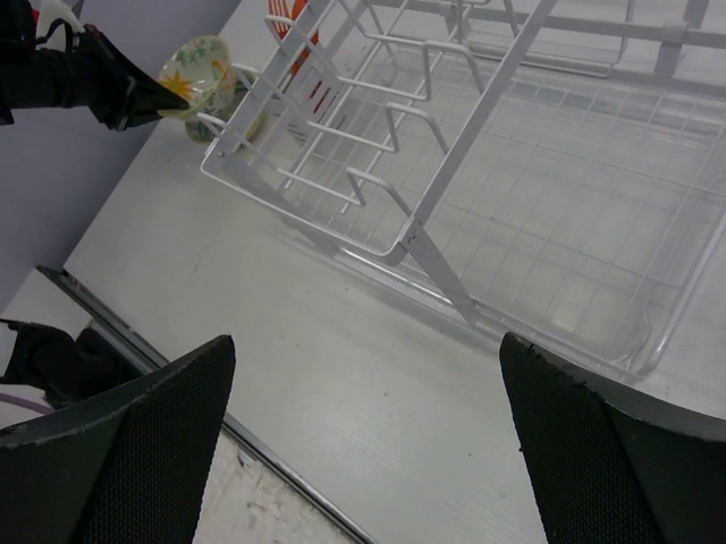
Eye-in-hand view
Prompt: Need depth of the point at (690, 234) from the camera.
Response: 38.3 cm.

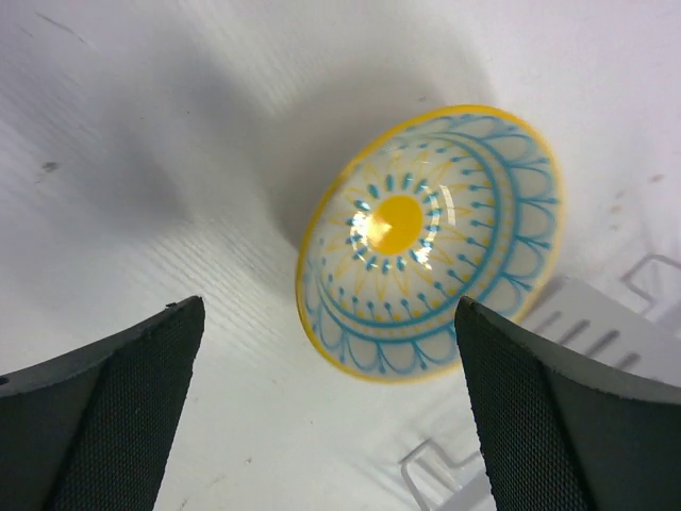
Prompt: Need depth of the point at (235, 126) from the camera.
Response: 18.0 cm.

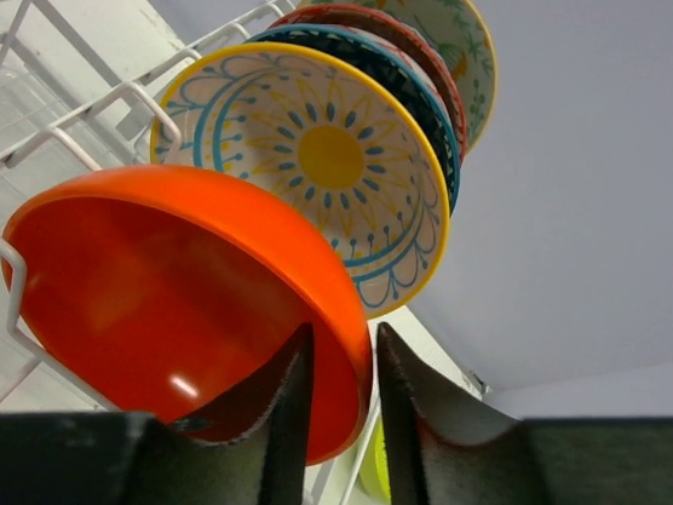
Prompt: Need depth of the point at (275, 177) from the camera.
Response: 22.9 cm.

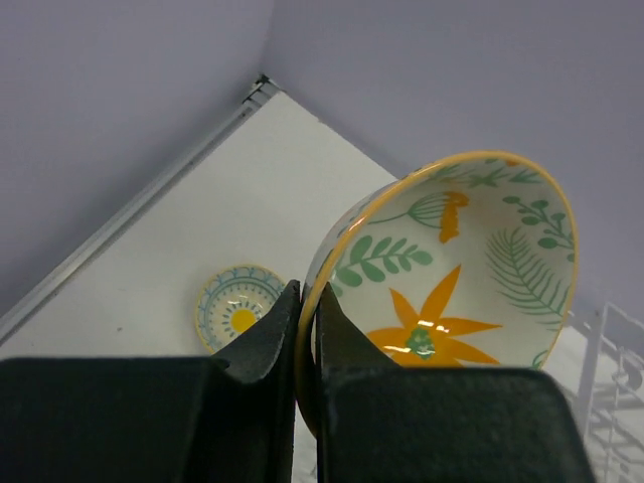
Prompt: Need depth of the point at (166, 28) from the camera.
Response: 41.7 cm.

